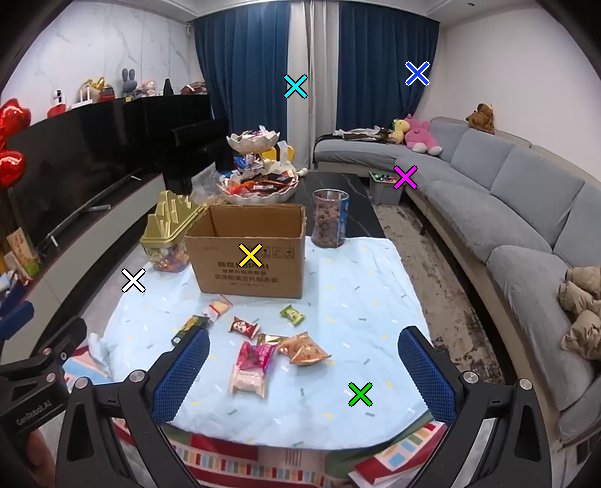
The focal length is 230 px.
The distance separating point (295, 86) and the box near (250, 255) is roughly 2.58 m.
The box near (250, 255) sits 0.42 m from the camera.
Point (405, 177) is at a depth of 1.66 m.
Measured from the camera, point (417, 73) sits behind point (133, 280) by 1.36 m.
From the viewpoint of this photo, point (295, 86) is 2.11 m away.
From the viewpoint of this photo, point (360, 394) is 0.31 m away.
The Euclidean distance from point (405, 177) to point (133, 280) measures 1.86 m.
